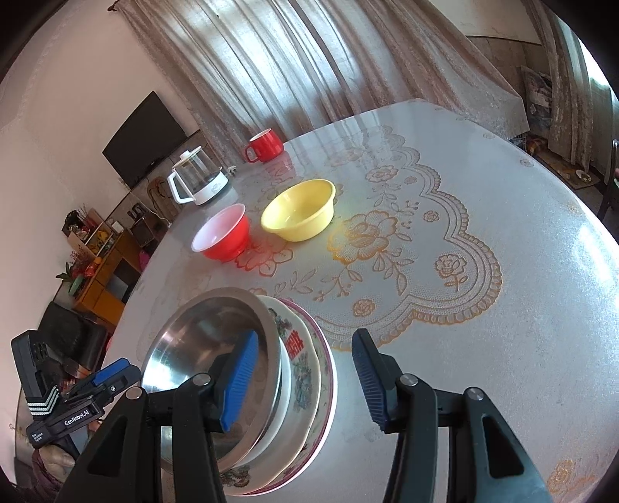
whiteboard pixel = not in this picture
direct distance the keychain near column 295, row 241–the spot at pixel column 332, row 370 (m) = not in frame
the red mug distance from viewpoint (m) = 0.643
